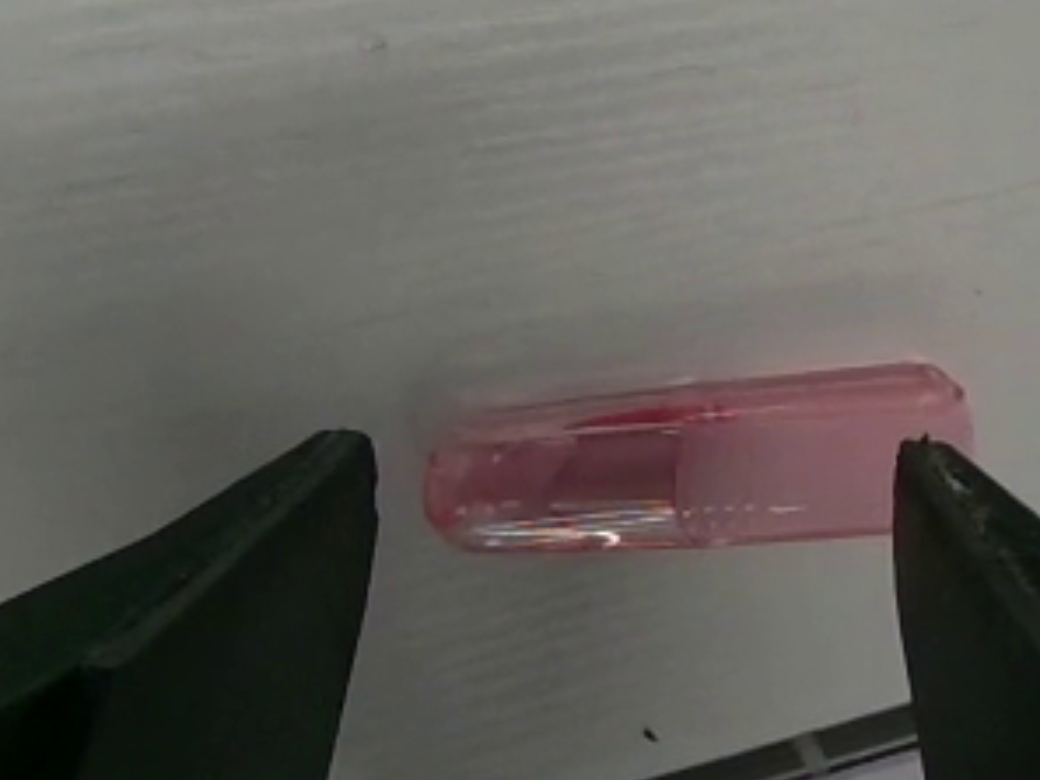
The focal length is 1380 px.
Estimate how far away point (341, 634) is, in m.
0.137
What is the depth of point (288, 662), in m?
0.118
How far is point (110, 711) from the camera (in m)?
0.083
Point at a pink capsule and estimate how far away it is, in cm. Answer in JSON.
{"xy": [698, 470], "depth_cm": 20.6}
